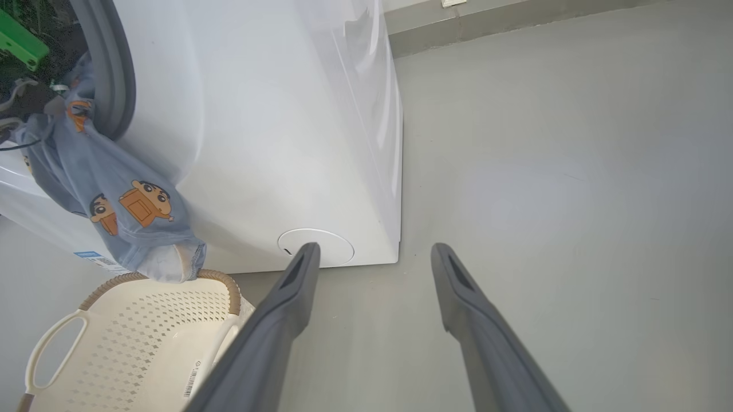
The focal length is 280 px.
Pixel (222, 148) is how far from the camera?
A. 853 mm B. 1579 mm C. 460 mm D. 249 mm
D
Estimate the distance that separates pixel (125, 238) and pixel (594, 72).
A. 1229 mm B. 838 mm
B
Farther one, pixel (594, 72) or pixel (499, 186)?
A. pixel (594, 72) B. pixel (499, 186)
A
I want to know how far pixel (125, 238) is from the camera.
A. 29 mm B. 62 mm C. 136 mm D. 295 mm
D
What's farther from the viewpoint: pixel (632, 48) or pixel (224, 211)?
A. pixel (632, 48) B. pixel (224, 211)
A
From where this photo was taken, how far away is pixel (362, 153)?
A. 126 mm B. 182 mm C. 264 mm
C
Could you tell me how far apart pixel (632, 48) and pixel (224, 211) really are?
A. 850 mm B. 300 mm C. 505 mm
A
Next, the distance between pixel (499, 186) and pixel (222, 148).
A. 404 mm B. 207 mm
A
